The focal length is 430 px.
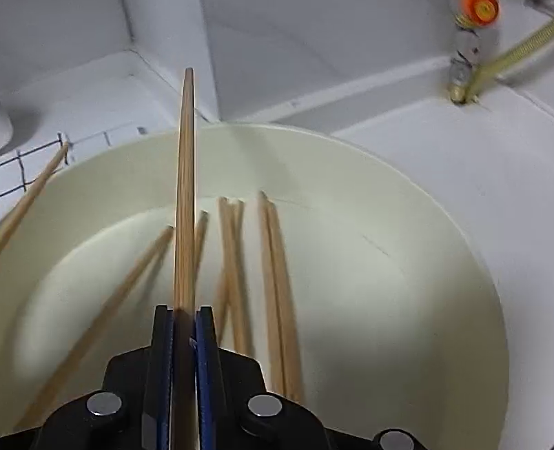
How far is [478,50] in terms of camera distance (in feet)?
1.16

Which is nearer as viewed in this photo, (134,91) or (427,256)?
(427,256)

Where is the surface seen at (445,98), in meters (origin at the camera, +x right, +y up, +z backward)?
(0.201, 0.142, -0.450)

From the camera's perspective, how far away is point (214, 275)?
0.849 feet

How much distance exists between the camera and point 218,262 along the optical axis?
0.870 ft

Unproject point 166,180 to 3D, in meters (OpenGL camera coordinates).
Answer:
(-0.077, 0.031, -0.289)

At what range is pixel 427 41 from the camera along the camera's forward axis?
1.349 ft

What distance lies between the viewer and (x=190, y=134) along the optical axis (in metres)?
0.18

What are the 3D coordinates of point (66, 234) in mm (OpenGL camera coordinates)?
(-143, -7, -263)

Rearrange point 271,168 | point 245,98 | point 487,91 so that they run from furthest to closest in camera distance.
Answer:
point 487,91 > point 245,98 > point 271,168

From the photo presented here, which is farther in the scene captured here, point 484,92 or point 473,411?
point 484,92

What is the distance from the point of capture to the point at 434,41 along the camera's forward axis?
416mm

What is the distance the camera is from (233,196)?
0.986 ft

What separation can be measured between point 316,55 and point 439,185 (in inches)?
6.08

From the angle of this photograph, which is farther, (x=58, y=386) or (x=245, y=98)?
(x=245, y=98)

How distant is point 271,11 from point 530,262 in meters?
0.28

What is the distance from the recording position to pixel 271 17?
0.31 meters

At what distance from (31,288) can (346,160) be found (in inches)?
8.74

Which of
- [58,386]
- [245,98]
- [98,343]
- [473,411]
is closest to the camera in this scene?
[473,411]

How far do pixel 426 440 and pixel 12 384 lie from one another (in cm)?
23.2

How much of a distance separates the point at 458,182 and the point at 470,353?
204 mm

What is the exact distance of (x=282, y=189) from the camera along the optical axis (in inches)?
11.51

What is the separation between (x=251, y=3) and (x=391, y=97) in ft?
0.62
